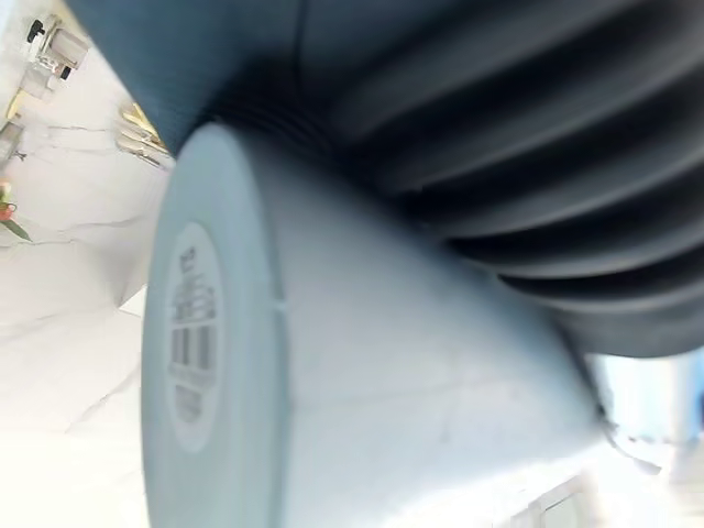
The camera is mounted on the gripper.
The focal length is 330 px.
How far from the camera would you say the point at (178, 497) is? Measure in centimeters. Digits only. 7.2
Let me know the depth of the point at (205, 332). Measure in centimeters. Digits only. 6.4
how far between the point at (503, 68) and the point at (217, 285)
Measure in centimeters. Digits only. 6.0
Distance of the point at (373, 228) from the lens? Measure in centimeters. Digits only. 6.4
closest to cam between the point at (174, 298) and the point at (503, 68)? point at (503, 68)
